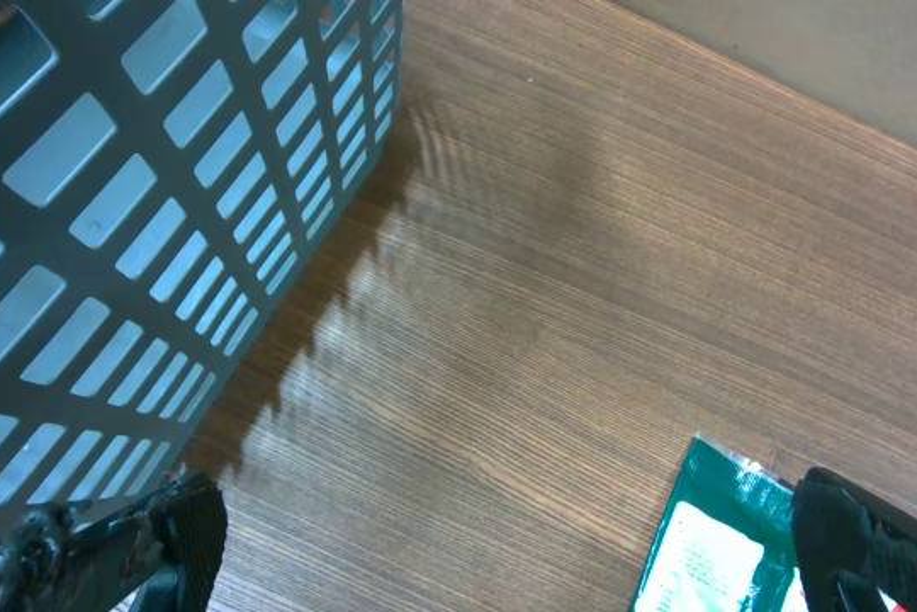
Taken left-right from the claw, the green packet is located 114 millimetres to the right.
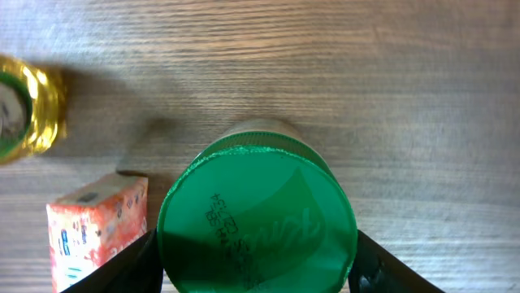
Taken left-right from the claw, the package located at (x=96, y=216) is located 75 millimetres to the left.
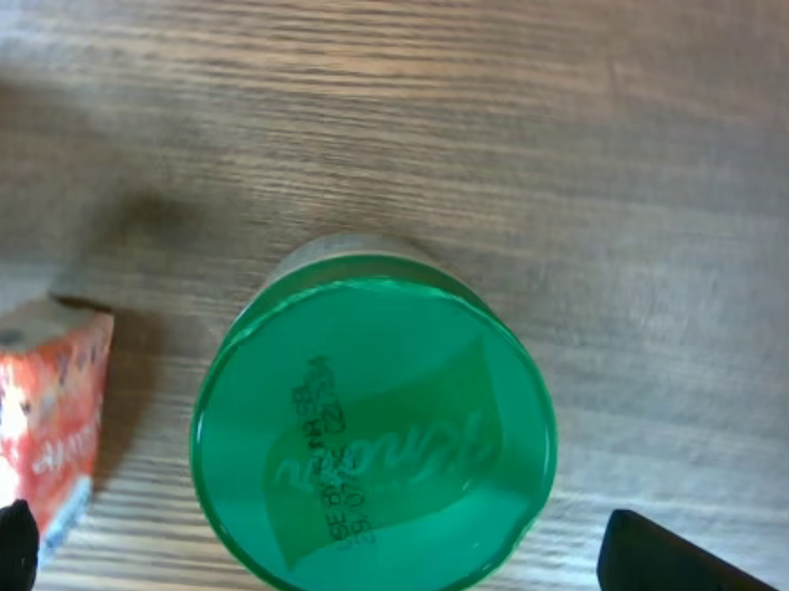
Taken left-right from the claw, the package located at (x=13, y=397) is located 72 millimetres to the left.
